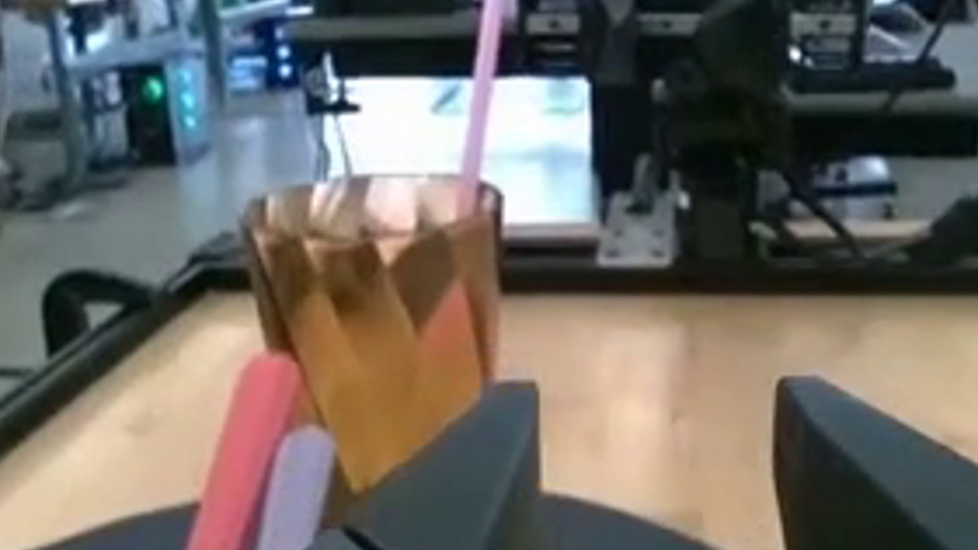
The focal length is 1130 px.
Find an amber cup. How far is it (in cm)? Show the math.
Pixel: (370, 245)
Edges: (272, 347), (495, 310)
Size in the image = √((495 − 272)² + (347 − 310)²) = 226 px
Real size ≈ 7.5 cm
Distance from the camera = focal length × real size / size in the image = 1130 × 7.5 / 226 = 37.5 cm
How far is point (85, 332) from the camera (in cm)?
73.5
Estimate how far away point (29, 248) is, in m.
3.901
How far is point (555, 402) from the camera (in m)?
0.605
